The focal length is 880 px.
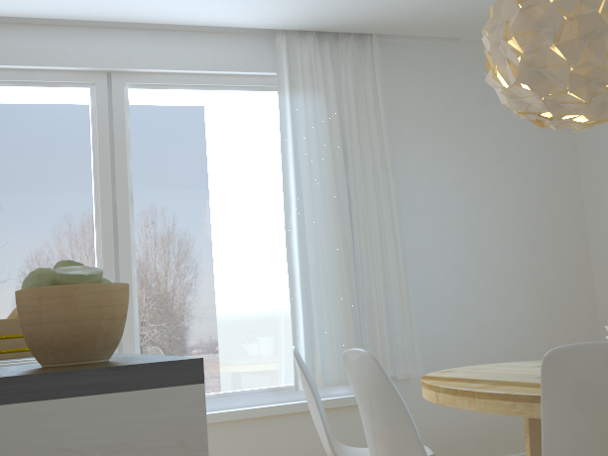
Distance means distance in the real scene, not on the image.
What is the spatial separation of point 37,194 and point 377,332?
80.4 inches

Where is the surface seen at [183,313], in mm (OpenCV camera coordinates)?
(-665, 474, 4956)

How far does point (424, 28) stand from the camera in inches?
209

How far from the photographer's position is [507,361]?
18.0ft

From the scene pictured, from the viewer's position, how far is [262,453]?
16.1 ft

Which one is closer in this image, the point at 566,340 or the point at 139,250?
the point at 139,250

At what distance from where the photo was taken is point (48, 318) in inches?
62.3

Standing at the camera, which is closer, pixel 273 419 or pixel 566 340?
pixel 273 419

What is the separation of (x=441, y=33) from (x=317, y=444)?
2.59 metres

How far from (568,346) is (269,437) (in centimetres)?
329

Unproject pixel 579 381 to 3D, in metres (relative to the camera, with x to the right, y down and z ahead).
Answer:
(0.58, 0.32, 1.85)

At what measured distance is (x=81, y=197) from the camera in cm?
485

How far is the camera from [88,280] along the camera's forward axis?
5.24 feet

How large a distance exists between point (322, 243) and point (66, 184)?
1.45m

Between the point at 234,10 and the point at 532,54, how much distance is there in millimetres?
2288

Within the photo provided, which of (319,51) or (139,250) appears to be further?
(319,51)

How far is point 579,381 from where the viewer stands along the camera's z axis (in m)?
1.85

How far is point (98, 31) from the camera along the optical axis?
490 centimetres

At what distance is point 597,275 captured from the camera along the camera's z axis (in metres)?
5.73

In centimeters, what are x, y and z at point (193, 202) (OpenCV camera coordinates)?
(-63, -15, 505)

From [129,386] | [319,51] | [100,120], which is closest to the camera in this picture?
[129,386]

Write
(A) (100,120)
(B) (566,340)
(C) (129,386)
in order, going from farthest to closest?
(B) (566,340)
(A) (100,120)
(C) (129,386)

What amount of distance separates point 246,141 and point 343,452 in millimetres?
2263
